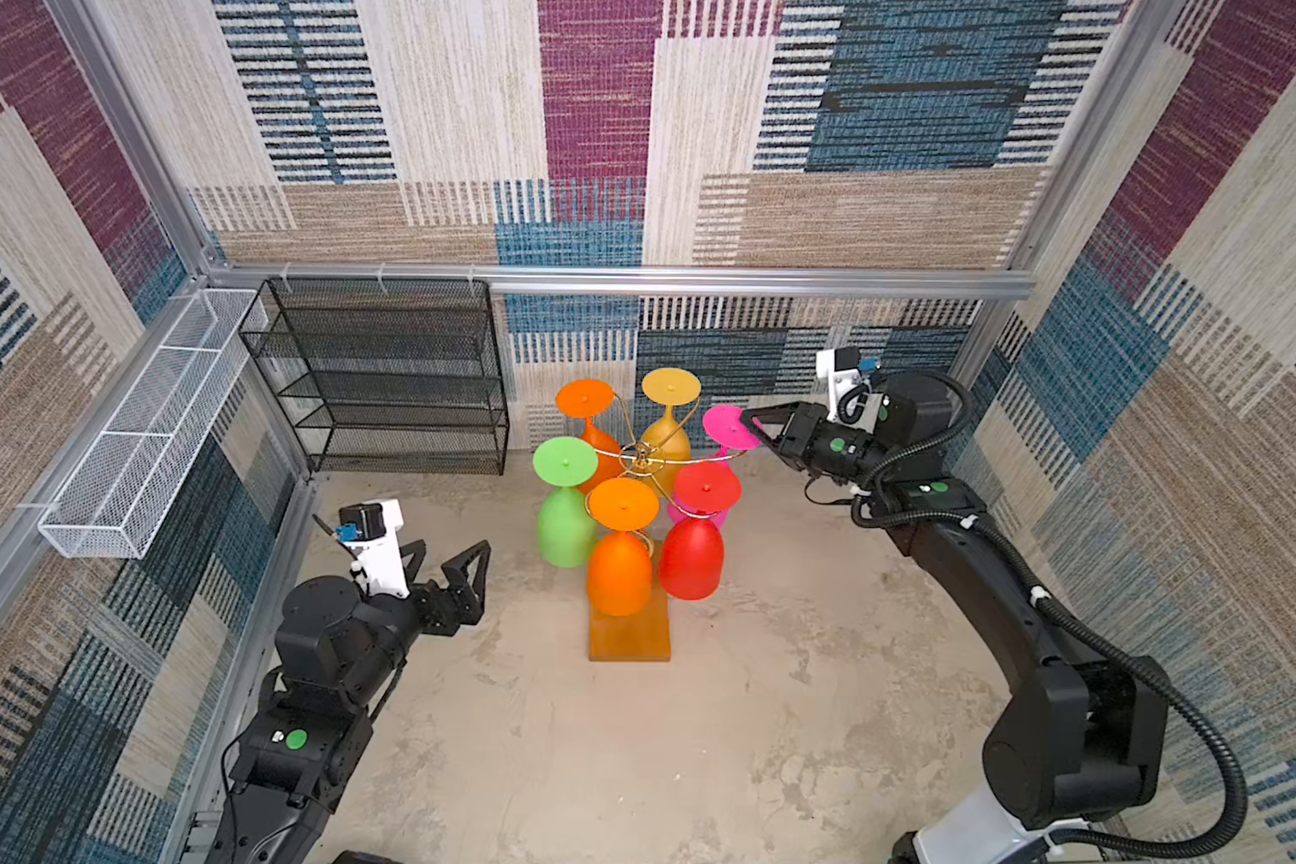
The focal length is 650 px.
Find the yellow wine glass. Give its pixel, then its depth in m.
(668, 449), 0.899 m
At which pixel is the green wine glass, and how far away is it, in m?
(565, 464), 0.752 m
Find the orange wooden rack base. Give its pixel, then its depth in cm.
(645, 636), 97.0 cm
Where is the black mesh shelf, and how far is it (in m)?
(372, 375), 1.126 m
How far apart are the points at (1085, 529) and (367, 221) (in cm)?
107.4
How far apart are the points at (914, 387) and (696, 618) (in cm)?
49.1
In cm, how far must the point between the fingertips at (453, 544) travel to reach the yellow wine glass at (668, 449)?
34.6
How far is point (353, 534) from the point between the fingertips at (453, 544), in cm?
14.1
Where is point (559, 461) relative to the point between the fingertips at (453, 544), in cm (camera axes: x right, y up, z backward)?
11.1, 9.4, -5.4
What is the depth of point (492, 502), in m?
1.174
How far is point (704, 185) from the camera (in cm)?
88.6
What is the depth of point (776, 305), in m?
1.047
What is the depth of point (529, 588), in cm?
105.0
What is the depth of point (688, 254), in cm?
97.1
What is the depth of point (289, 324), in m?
0.999
